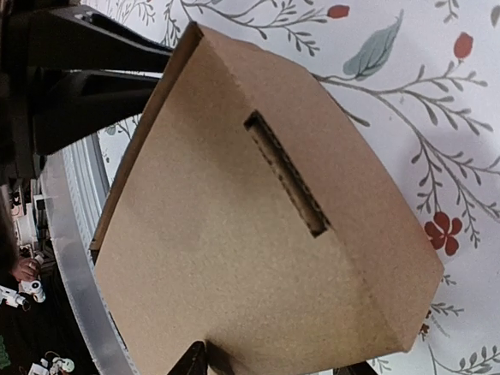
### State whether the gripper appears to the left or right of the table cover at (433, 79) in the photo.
left

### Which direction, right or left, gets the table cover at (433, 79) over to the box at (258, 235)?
left

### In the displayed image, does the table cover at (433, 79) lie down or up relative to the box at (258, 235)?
up

